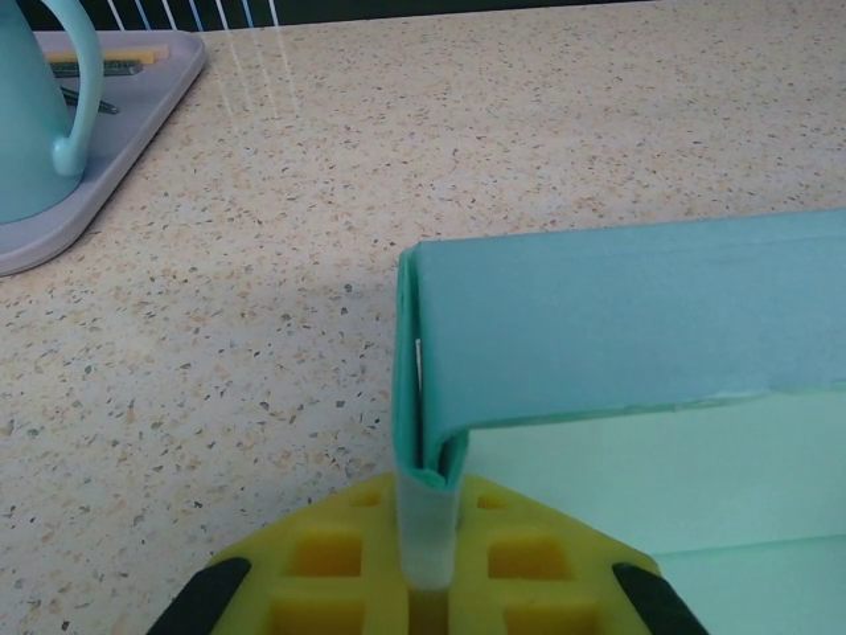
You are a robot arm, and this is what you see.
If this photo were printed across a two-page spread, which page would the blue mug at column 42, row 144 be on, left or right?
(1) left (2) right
(1)
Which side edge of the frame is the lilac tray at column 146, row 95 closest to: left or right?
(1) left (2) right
(1)
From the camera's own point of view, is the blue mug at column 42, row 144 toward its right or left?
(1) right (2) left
(2)
